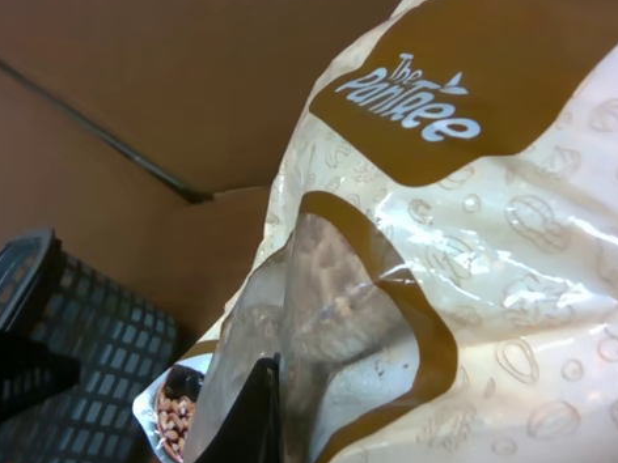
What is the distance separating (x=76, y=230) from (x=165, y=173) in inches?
9.18

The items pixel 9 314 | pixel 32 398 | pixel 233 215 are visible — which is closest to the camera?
pixel 32 398

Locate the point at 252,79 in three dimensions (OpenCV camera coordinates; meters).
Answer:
(-0.081, -0.216, 0.597)

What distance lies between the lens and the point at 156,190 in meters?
1.072

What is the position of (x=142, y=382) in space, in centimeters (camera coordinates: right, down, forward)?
(-25.0, 22.6, 63.2)

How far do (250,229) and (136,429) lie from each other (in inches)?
14.39

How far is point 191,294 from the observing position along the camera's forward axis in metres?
0.794

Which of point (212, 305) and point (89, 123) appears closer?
point (212, 305)

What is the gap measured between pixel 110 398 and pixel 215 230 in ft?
1.195

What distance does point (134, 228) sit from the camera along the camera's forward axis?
1030mm

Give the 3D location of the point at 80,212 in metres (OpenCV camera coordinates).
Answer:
(-0.515, -0.043, 0.947)

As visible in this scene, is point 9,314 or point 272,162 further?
point 272,162

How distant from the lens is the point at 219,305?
0.721 meters

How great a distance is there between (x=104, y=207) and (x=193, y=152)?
0.306 m

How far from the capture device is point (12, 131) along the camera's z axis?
2.757 feet

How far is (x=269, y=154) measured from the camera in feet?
2.488

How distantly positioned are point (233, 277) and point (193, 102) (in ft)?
0.981

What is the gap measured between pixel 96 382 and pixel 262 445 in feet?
2.013

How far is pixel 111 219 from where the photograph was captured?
0.996 meters

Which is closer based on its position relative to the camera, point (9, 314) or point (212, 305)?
point (9, 314)

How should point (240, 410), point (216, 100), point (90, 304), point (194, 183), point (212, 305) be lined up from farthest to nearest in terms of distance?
point (194, 183) → point (212, 305) → point (216, 100) → point (90, 304) → point (240, 410)

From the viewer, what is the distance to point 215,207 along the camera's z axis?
0.910 metres

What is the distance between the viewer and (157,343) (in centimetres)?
65.7
